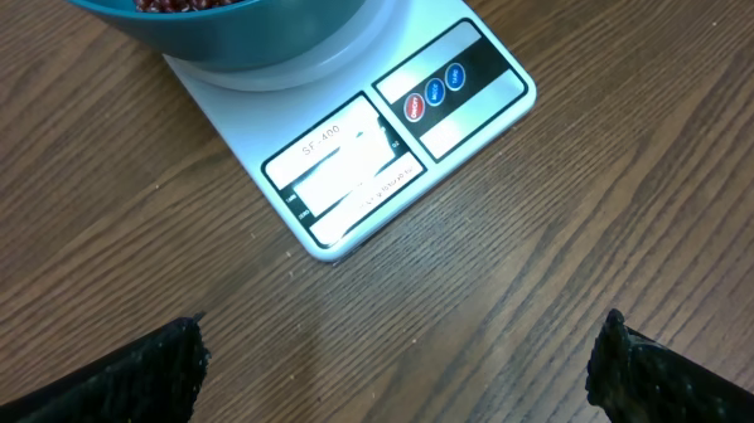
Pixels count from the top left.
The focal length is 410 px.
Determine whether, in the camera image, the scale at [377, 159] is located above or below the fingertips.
Above.
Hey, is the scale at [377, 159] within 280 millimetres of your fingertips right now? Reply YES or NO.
YES.
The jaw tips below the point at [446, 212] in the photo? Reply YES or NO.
YES.
